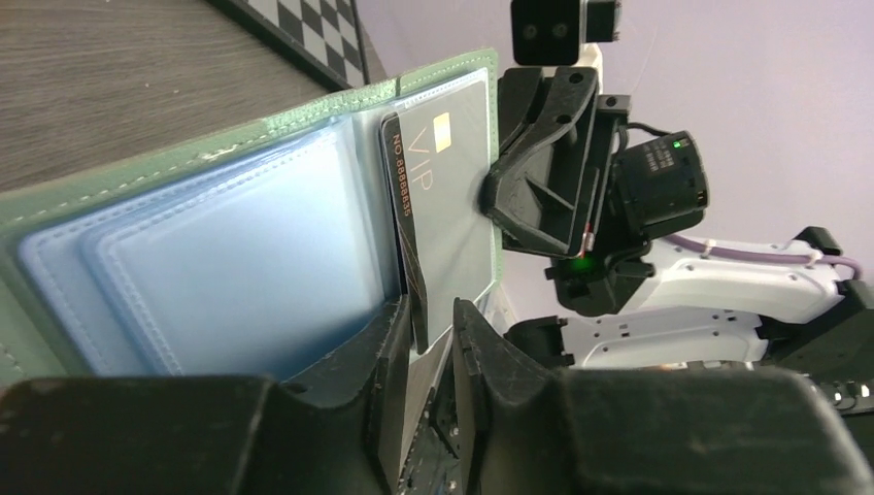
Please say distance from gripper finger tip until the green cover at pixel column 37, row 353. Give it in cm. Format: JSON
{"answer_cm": 9.9}
